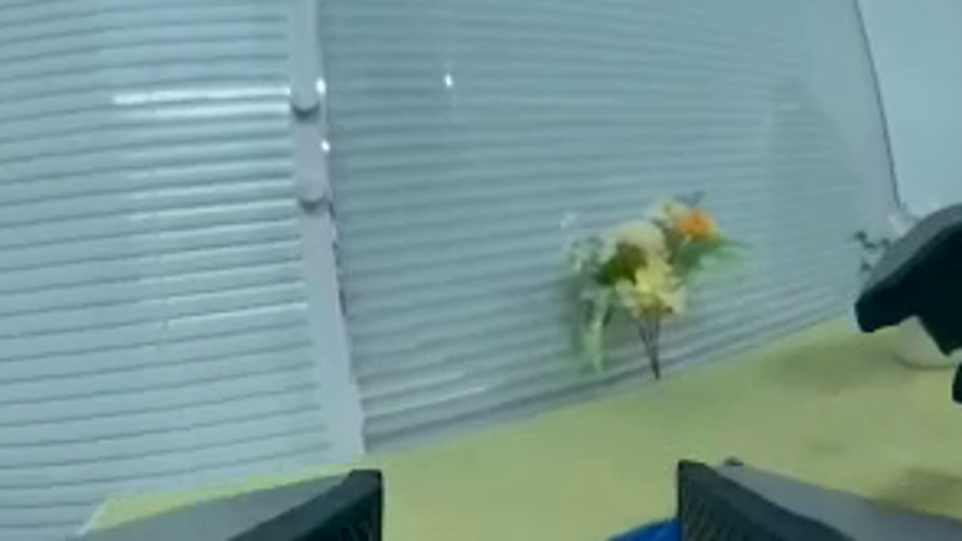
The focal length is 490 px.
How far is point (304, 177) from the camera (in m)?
0.462
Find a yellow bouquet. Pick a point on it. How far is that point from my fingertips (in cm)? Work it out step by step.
Where the fingertips would meet: at (554, 451), depth ~ 11.0 cm
Yellow bouquet: at (634, 272), depth ~ 54.5 cm
Forward = object depth - fingertip depth = 54.5 - 11.0 = 43.5 cm
Right of the fingertips ~ 12.1 cm
Down from the fingertips ~ -0.1 cm
Straight-line distance = sqrt(forward**2 + right**2 + down**2) = sqrt(43.5**2 + 12.1**2 + (-0.1)**2) = 45.2 cm
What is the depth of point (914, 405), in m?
0.365
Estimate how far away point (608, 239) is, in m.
0.567
